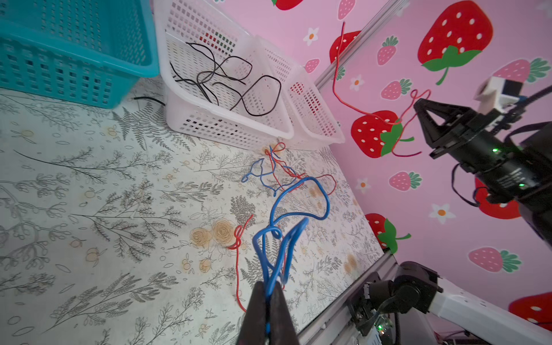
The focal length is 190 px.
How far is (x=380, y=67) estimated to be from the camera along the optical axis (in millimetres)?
742

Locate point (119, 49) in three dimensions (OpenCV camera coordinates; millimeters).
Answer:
(-244, -204, 317)

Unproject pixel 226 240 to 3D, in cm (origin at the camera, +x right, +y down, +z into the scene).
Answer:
(-6.8, 9.0, 31.5)

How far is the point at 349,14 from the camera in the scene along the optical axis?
691 mm

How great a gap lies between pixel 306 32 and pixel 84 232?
0.805 meters

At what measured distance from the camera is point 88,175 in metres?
0.237

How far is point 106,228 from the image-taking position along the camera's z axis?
22.4 cm

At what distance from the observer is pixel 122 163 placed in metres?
0.268

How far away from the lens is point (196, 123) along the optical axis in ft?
1.050

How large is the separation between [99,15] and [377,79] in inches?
33.02

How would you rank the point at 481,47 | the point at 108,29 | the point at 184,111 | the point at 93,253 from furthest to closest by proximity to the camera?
the point at 481,47 > the point at 108,29 > the point at 184,111 > the point at 93,253

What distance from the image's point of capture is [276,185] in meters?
0.465

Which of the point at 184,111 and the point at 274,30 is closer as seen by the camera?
the point at 184,111

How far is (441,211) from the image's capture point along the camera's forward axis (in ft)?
2.024

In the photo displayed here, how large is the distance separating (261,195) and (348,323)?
31.2 cm

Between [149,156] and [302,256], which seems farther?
[302,256]

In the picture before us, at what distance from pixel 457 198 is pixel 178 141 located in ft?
2.588

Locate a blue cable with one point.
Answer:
[291,254]
